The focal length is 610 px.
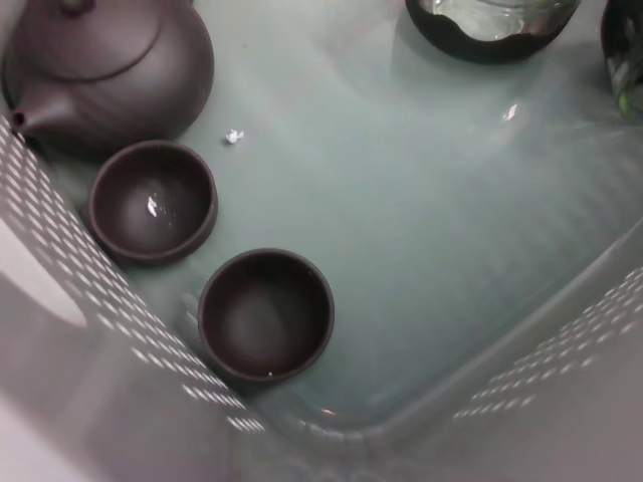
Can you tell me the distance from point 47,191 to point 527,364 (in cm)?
16.5

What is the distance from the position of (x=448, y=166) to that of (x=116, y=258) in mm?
141

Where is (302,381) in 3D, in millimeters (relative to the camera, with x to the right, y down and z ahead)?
(-5, 52, 232)

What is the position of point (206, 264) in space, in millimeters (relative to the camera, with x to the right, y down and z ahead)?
(-44, 8, 248)

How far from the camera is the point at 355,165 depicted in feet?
0.860

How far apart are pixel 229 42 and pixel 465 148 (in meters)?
0.117

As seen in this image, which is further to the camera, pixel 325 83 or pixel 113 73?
pixel 325 83

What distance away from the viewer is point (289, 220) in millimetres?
254

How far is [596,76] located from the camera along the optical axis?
27.3cm

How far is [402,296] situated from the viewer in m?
0.244

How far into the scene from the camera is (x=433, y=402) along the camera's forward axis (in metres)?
0.228

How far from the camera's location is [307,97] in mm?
272

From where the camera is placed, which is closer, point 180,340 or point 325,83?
point 180,340

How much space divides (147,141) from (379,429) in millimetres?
141

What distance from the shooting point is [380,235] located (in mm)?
252

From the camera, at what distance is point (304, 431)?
0.738 ft

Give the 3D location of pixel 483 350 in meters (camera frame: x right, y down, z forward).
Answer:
(0.064, 0.041, 0.235)

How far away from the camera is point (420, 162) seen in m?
0.262

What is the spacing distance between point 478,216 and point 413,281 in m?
0.040

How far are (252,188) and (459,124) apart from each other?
0.309ft
